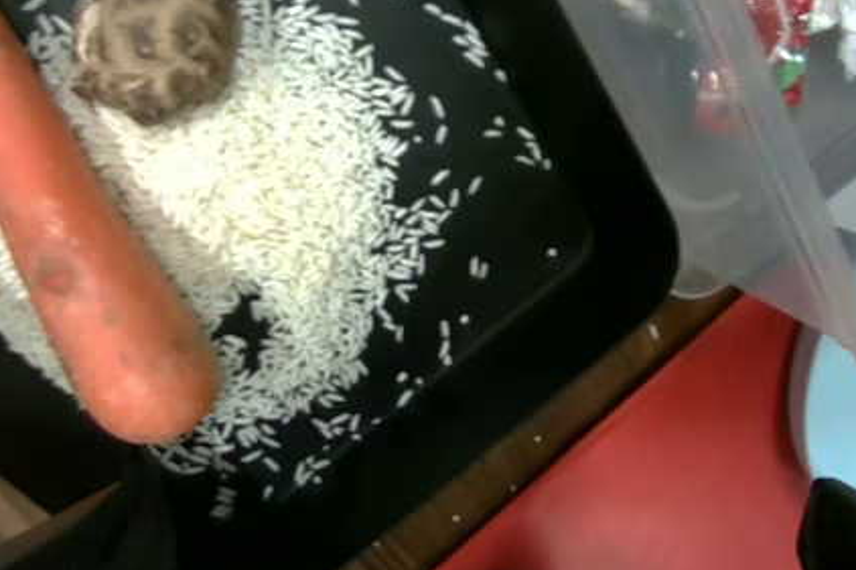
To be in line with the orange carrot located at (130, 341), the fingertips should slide 8.9 cm left.
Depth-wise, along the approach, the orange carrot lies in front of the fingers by 7.1 cm.
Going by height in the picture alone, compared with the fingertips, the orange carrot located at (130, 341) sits higher.
